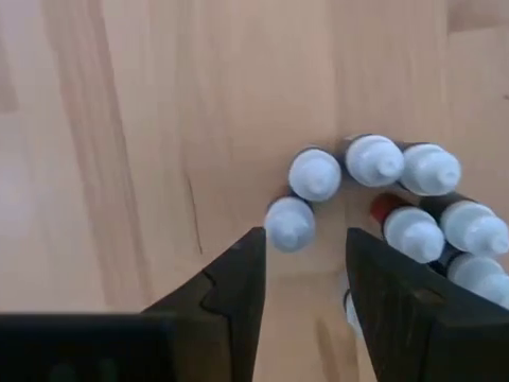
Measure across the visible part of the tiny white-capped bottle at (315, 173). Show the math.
Physical span ≈ 1.7 cm
Edges: (303, 198), (326, 152)
Span in the image = sqrt((326 - 303)^2 + (198 - 152)^2) = 51 px
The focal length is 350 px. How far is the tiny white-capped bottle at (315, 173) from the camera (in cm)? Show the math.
Distance = focal length * physical span / span in the image = 350 * 1.7 / 51 = 11.7 cm
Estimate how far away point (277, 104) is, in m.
0.14
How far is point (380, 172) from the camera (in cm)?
10.4
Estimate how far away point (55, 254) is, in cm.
16.1
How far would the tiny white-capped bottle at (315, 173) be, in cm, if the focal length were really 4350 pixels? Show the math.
Distance = focal length * physical span / span in the image = 4350 * 1.7 / 51 = 145.0 cm
